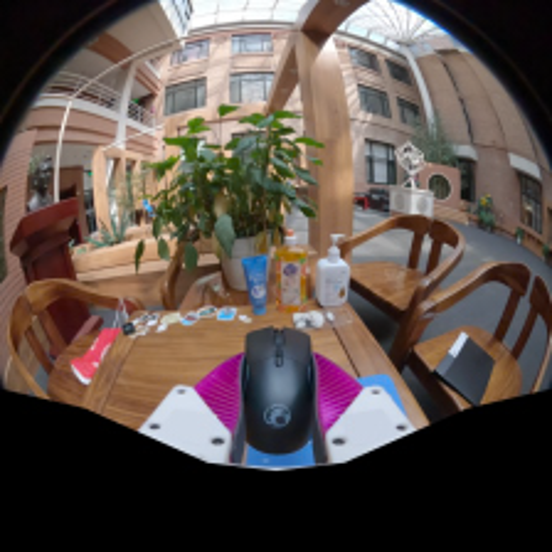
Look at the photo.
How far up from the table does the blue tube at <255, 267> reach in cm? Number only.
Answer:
15.2
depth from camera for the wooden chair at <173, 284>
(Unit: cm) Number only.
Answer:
90.6
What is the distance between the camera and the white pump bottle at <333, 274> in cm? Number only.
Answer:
55.1
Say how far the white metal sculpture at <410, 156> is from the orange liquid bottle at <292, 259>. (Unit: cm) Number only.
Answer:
618.1
